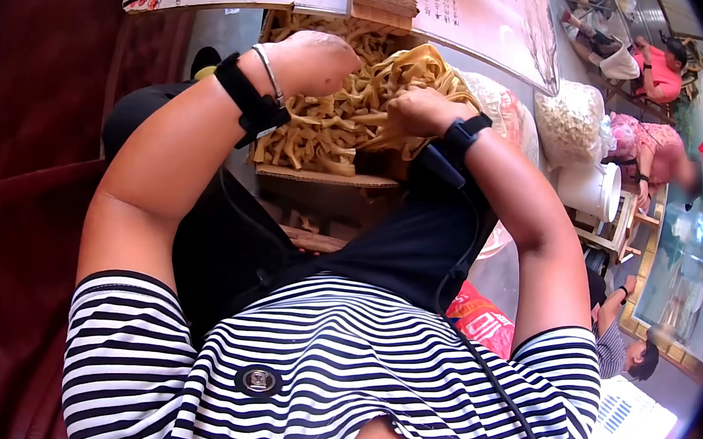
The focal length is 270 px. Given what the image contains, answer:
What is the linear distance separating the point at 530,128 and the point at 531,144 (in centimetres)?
4.5

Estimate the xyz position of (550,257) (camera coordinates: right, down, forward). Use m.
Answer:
(0.210, 0.042, 0.224)

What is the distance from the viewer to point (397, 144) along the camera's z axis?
0.478 metres

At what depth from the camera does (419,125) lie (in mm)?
360

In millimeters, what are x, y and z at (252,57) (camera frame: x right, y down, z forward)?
(-82, -138, 189)

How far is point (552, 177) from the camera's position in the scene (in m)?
1.165

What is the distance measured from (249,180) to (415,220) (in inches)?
17.79

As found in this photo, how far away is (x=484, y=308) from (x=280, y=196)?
0.580 metres

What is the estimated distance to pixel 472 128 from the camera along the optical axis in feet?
0.976

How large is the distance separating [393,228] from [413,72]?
284 millimetres

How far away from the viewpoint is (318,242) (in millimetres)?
468

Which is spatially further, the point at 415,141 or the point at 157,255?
the point at 415,141

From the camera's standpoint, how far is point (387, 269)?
1.177 ft

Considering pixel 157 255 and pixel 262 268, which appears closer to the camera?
pixel 157 255

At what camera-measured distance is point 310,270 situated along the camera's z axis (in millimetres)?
340

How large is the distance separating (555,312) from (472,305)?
0.393m

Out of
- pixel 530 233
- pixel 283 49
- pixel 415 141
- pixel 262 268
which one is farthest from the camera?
pixel 415 141

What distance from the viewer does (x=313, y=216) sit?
2.363 feet

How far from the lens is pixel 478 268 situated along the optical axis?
3.618 feet

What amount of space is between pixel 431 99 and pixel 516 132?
0.297 metres

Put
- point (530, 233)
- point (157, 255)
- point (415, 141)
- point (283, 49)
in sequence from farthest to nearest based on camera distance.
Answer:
point (415, 141), point (530, 233), point (283, 49), point (157, 255)

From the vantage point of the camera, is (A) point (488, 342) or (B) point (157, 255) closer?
(B) point (157, 255)

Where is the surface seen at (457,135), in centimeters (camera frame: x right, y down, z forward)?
(13.3, -10.2, 30.5)
